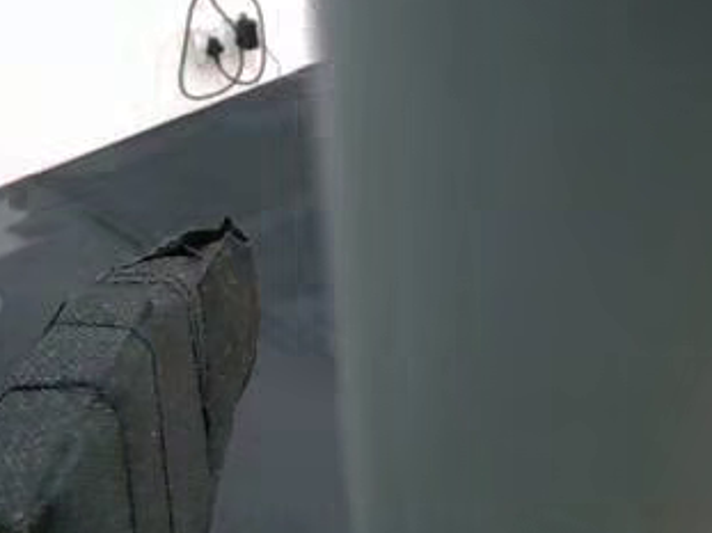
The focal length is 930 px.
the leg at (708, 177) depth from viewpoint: 4 centimeters
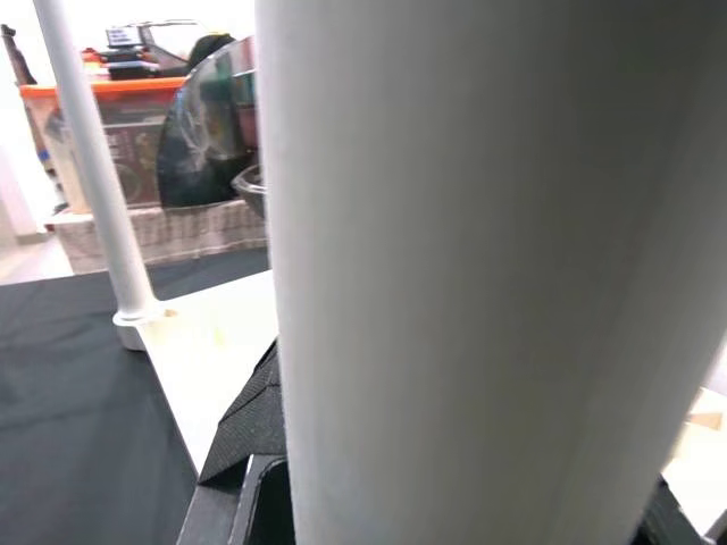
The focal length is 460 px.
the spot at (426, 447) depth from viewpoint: 5 centimeters
